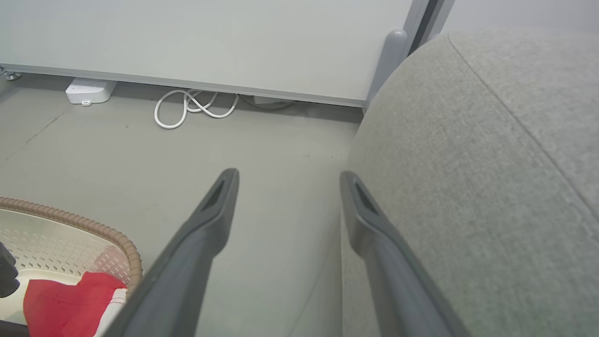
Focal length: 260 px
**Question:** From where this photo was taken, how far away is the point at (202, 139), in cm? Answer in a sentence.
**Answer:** Its depth is about 57.8 cm.

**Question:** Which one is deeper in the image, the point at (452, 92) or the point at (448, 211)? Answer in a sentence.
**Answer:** The point at (452, 92) lies farther out.

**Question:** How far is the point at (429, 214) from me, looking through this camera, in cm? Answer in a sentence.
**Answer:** That's 14.2 cm.

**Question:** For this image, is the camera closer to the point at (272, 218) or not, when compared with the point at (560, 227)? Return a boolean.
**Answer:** false

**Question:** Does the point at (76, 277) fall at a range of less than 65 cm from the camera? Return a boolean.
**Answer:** true

